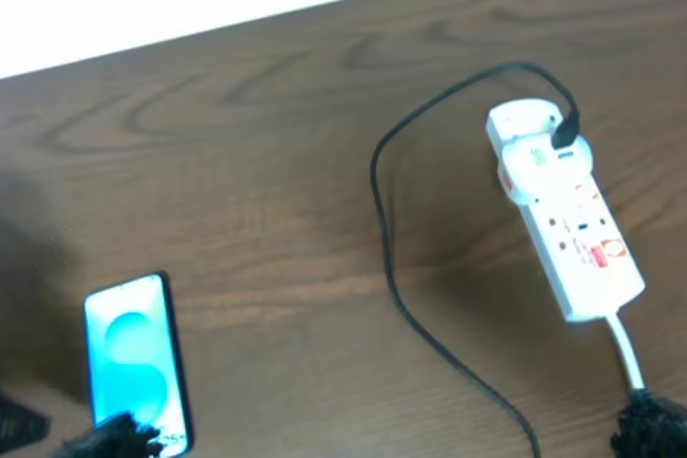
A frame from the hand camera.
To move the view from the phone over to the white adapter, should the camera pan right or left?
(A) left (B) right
(B) right
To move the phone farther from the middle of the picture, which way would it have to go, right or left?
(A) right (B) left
(B) left
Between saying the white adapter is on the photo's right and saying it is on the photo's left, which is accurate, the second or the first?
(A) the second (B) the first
(B) the first
